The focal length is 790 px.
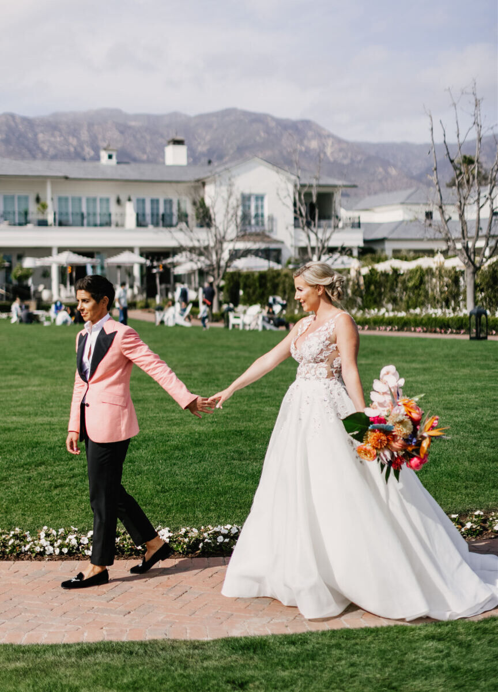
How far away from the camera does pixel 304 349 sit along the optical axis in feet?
15.7

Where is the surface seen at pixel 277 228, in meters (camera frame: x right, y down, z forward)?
(1.90, -7.82, 52.41)

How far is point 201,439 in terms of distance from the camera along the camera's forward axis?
9.49 meters

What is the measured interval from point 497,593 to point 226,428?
5.81 meters

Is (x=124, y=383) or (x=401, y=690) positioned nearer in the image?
(x=401, y=690)

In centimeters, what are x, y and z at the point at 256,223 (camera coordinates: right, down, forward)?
(47, -806, 5172)

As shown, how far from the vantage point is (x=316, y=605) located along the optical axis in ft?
14.4

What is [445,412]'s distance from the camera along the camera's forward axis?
1070cm

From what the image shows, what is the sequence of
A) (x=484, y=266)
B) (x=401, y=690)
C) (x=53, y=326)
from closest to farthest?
1. (x=401, y=690)
2. (x=484, y=266)
3. (x=53, y=326)

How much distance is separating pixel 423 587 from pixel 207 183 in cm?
4902

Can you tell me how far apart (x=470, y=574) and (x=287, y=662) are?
1.35m

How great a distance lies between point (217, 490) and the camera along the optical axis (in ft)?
23.7

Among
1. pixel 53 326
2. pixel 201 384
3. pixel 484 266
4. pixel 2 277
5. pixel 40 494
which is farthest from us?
pixel 2 277

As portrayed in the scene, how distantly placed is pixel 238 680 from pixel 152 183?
5095 cm

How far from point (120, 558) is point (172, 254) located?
4704 cm

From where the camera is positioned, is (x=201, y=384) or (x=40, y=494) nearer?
(x=40, y=494)

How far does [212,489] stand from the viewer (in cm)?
727

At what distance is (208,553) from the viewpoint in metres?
5.75

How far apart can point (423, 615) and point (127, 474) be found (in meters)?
4.11

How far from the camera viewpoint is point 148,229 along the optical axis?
1987 inches

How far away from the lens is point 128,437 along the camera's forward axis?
4.90 meters

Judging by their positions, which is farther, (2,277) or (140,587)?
(2,277)

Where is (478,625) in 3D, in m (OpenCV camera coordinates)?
(1.24, 1.51, 4.25)
